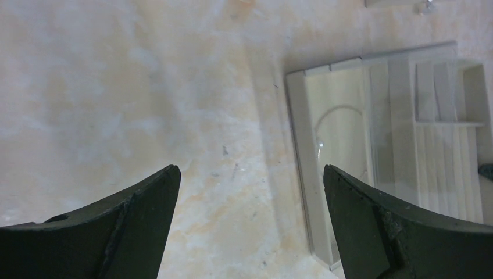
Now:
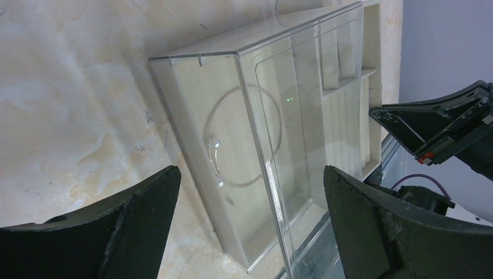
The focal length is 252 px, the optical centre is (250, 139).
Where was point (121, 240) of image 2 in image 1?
on the gripper
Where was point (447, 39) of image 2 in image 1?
out of view
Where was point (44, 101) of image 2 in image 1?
[161, 131]
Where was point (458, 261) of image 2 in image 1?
on the gripper
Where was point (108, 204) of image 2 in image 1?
on the gripper
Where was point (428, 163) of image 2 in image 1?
out of view
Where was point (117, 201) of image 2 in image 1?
on the gripper
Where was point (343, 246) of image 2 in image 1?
on the gripper
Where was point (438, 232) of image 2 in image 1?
on the gripper
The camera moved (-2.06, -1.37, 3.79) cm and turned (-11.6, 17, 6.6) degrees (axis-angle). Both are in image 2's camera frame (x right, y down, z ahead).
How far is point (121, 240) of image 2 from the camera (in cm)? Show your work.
In image 1: it moves with the camera, so can't triangulate
Depth ≈ 8.2 cm
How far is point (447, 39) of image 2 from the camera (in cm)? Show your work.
In image 1: out of view, so can't triangulate
Depth ≈ 57.1 cm
